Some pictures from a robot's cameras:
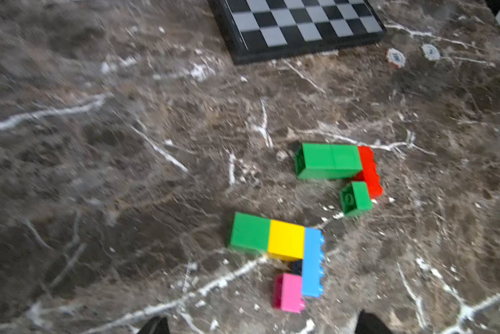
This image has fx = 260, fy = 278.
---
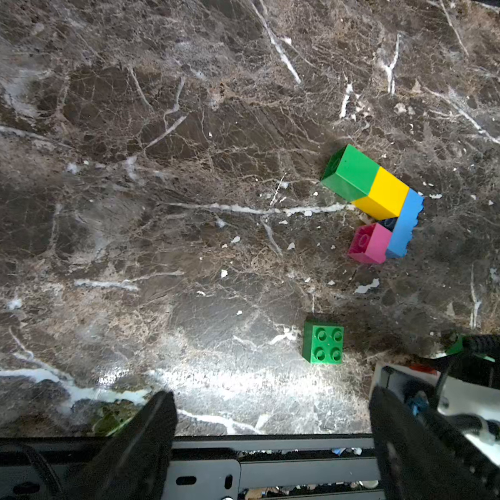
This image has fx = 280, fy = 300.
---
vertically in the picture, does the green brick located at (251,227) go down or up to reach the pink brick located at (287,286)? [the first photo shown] down
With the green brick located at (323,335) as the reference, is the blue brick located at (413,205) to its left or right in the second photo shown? right
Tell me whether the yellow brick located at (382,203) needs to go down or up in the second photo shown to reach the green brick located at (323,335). down
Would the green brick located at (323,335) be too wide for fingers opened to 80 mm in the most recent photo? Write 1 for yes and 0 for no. 0
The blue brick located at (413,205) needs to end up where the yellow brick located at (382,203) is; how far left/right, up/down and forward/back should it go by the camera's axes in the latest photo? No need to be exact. 34 mm left, 0 mm up, 10 mm back
